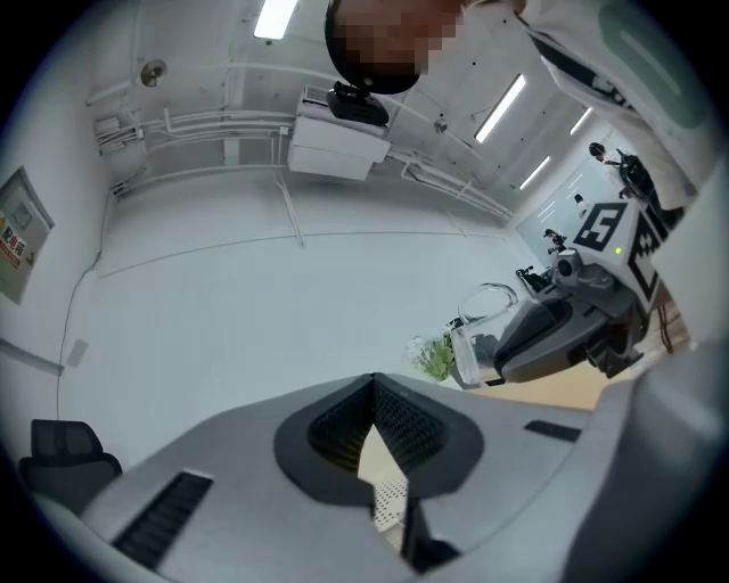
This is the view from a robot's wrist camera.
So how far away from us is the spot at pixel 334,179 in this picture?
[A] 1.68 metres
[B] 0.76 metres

A

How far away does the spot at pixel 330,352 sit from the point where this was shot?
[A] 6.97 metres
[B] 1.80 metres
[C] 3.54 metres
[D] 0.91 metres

D

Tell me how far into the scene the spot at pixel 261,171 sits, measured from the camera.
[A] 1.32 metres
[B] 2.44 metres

A

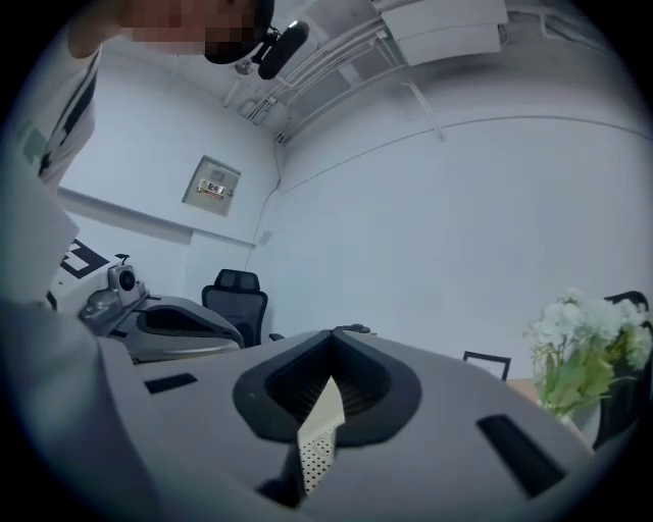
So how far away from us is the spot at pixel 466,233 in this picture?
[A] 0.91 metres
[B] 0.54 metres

B

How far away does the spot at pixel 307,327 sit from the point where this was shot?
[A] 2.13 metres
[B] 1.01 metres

B

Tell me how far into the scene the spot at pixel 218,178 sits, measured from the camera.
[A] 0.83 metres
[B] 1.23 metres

B

